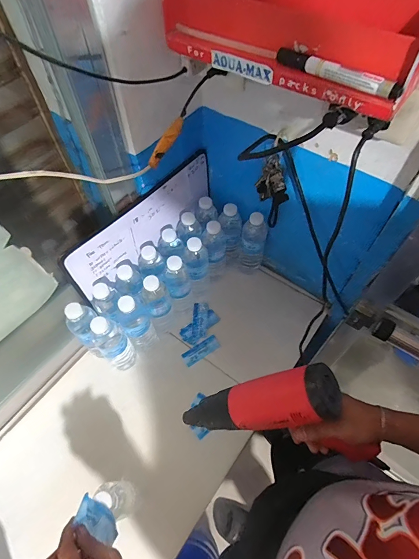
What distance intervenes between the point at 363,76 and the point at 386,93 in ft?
0.094

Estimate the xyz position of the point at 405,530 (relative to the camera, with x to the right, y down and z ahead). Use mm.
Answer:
(181, 232, 302)

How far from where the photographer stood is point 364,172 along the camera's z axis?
547 millimetres

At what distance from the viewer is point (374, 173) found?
1.762 feet

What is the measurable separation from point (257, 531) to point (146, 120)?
0.732 meters

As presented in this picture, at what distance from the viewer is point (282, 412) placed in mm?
434

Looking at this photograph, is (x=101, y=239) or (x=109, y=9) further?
(x=101, y=239)

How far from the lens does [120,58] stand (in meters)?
0.445

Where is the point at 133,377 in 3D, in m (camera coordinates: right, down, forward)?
(-0.177, 0.229, 0.766)

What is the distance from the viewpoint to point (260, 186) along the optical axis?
65.4cm

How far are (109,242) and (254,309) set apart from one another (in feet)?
1.327

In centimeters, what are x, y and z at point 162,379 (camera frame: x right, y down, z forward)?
(-11.1, 23.4, 76.4)

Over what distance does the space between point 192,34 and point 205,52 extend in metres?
0.036

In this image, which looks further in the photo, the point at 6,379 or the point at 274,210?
the point at 6,379

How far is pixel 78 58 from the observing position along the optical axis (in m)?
0.418

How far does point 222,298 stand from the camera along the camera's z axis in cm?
84.8

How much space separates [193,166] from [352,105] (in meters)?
0.432

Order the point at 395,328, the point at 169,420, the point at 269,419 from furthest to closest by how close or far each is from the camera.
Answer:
1. the point at 169,420
2. the point at 395,328
3. the point at 269,419

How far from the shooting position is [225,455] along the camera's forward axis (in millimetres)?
653

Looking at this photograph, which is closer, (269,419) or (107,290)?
(269,419)

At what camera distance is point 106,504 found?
49.8 centimetres

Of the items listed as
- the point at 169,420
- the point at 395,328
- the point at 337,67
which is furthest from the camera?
the point at 169,420

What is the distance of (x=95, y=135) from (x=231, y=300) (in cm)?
49.8
